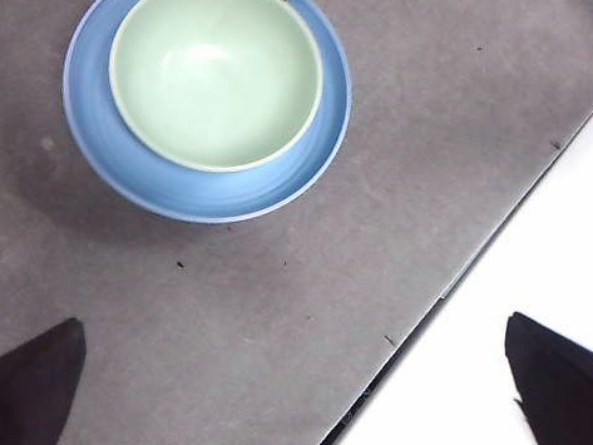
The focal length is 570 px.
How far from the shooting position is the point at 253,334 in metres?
0.398

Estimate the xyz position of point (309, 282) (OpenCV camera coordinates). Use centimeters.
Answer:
(0.9, 4.3, 41.3)

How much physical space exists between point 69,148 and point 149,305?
133 mm

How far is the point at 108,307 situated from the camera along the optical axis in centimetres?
39.2

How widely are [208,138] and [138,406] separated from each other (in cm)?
18.8

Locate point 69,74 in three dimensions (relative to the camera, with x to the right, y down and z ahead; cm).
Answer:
(-15.4, -10.1, 38.5)

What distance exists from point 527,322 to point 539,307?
34.3 centimetres

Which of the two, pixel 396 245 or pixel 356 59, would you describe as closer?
pixel 396 245

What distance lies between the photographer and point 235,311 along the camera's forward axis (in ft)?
1.316

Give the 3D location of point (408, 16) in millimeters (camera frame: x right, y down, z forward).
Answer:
(97, -179, 489)

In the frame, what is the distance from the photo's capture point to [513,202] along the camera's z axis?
451mm

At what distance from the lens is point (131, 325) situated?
15.38 inches

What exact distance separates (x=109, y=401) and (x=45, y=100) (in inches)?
8.93

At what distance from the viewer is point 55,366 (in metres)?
0.111

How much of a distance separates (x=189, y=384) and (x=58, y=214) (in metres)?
0.152

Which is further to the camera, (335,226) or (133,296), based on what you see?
(335,226)

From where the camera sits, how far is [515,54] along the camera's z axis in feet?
1.616

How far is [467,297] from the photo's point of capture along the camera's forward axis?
424 millimetres

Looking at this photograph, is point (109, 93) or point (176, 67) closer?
point (109, 93)

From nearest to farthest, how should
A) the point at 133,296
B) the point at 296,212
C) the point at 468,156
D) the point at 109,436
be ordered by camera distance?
the point at 109,436 → the point at 133,296 → the point at 296,212 → the point at 468,156

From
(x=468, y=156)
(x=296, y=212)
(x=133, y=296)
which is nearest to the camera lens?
(x=133, y=296)

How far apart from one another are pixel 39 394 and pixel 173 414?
11.41 inches

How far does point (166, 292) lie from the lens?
39.9 centimetres
